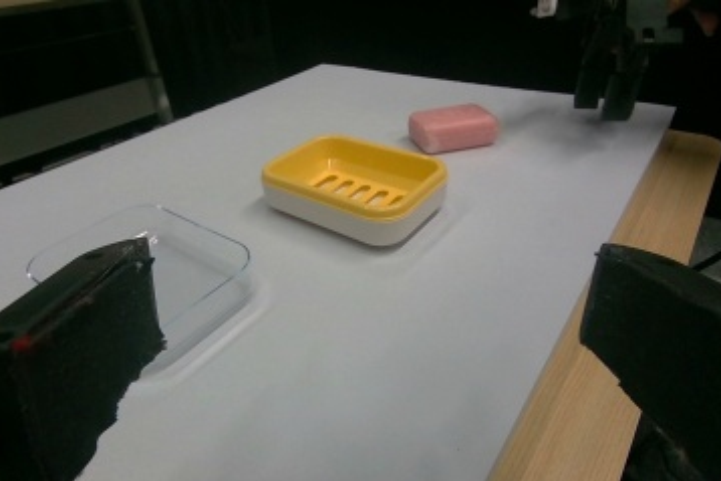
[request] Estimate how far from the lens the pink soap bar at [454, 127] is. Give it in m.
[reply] 0.416 m
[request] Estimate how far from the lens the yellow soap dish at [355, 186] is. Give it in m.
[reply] 0.368 m
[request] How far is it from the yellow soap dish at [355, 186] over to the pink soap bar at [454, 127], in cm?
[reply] 12.5 cm
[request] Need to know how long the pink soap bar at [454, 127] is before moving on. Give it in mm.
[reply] 86 mm
